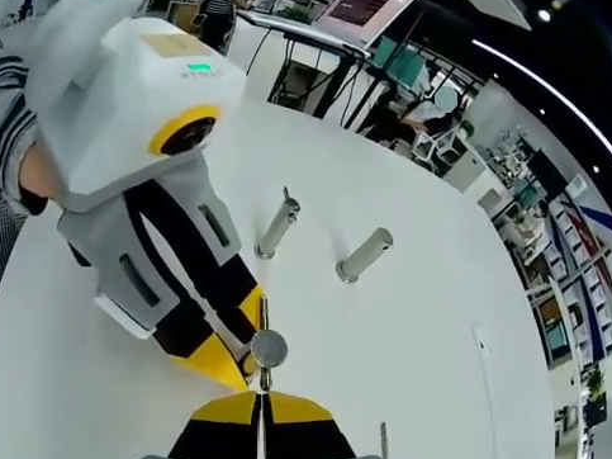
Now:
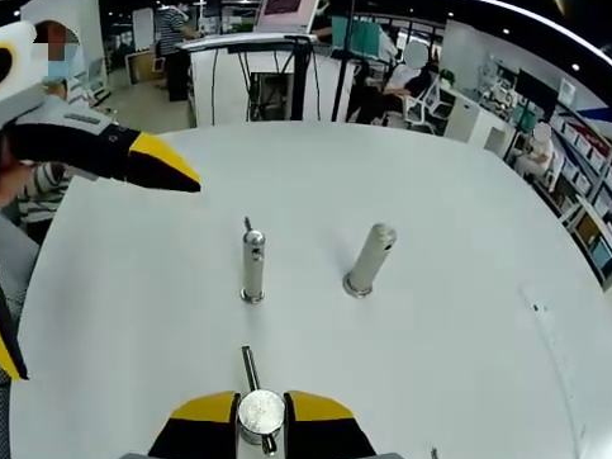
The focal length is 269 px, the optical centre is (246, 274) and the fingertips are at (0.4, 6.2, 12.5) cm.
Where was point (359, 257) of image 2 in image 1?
[357, 250]
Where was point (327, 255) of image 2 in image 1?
[328, 239]
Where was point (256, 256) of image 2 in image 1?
[291, 219]
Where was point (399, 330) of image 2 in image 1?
[371, 319]
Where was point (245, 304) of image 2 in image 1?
[256, 257]
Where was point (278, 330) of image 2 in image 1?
[280, 286]
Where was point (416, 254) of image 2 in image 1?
[400, 265]
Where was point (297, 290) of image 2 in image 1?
[300, 260]
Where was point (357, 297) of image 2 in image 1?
[345, 281]
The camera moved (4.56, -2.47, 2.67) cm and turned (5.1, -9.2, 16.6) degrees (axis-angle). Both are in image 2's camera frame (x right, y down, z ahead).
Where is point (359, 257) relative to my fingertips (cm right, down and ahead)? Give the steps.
In image 1: (357, 250)
Lens distortion: small
Without the rotation = (357, 250) rotated by (-5.1, 9.2, -16.6) degrees = (400, 233)
Parallax in x = 400 - 359 = 41 px
Pixels from centre = 400 - 246 = 154 px
Depth = (focal length × move right - pixels from centre × move ahead) / parallax = (269 × 4.56 - 154 × 2.67) / 41 = (1226.64 - 411.18) / 41 = 815.46 / 41 = 19.9 cm
Right of the camera ≈ 9.0 cm
Down from the camera ≈ -1.3 cm
From the fingertips = (right, down, depth) - fingertips = (9.0, -1.3, 19.9) - (0.4, 6.2, 12.5) = (8.6, -7.5, 7.4) cm
Between the fingers? no
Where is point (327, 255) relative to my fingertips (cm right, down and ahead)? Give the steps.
In image 1: (328, 239)
Lens distortion: small
Without the rotation = (328, 239) rotated by (-5.1, 9.2, -16.6) degrees = (365, 232)
Parallax in x = 365 - 327 = 38 px
Pixels from centre = 365 - 246 = 119 px
Depth = (focal length × move right - pixels from centre × move ahead) / parallax = (269 × 4.56 - 119 × 2.67) / 38 = (1226.64 - 317.73) / 38 = 908.91 / 38 = 23.9 cm
Right of the camera ≈ 7.5 cm
Down from the camera ≈ -1.8 cm
From the fingertips = (right, down, depth) - fingertips = (7.5, -1.8, 23.9) - (0.4, 6.2, 12.5) = (7.1, -8.0, 11.4) cm
Between the fingers? no
